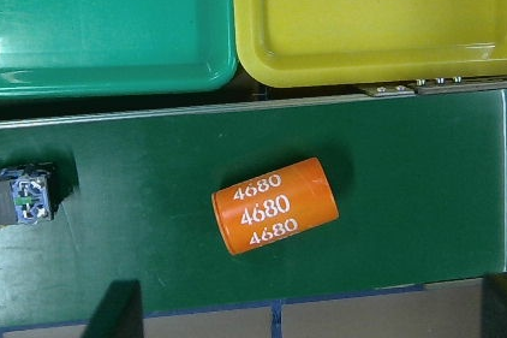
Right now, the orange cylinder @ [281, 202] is 9.1 in from the gripper tips.
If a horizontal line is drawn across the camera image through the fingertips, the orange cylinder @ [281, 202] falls above it.
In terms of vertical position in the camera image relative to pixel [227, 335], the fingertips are further up.
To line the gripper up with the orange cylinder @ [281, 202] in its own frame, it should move 0.1 in to the left and 1.9 in down.
